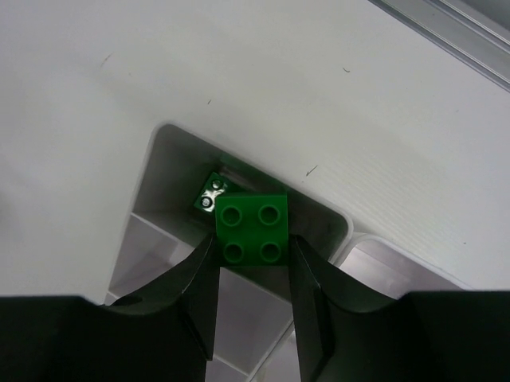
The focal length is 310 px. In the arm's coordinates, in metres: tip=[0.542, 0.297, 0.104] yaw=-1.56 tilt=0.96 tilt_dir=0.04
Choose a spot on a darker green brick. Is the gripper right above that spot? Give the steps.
Darker green brick: at (207, 196)
Going straight down, the gripper lands at: (254, 240)
Error right in the image ≈ -0.041 m
Error up in the image ≈ 0.029 m
Image right, in the arm's axes = (cos(yaw), sin(yaw)) = (cos(-1.56), sin(-1.56)) = (0.011, -1.000)
Image up, in the arm's axes = (-sin(yaw), cos(yaw)) = (1.000, 0.011)
Move = error right × image right + error up × image up = -0.041 × (0.011, -1.000) + 0.029 × (1.000, 0.011) = (0.029, 0.041) m
Target = tip + move = (0.542, 0.297) + (0.029, 0.041) = (0.571, 0.338) m
Distance to move = √(0.029² + 0.041²) = 0.050 m
Lined up (within 0.02 m)? 0.050 ≥ 0.02, so no
